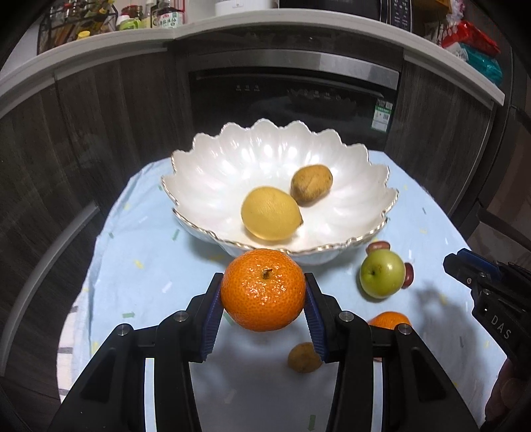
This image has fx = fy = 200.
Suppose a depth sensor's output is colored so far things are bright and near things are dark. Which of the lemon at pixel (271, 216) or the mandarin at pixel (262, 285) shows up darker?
the mandarin
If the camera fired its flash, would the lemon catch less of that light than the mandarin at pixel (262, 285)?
yes
